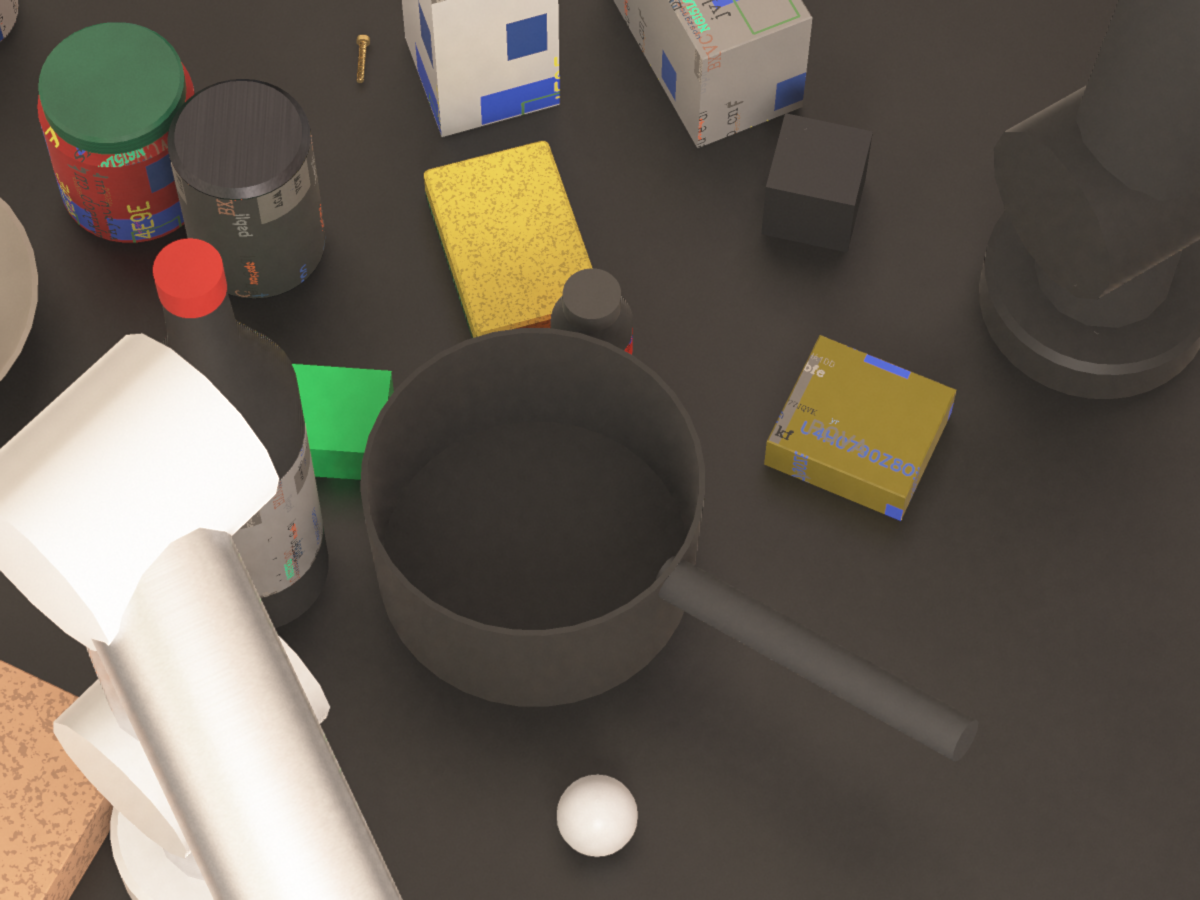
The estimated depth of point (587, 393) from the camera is 157 cm.
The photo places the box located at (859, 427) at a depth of 158 cm.
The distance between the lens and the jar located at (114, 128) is 158 cm.
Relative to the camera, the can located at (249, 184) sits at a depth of 155 cm.
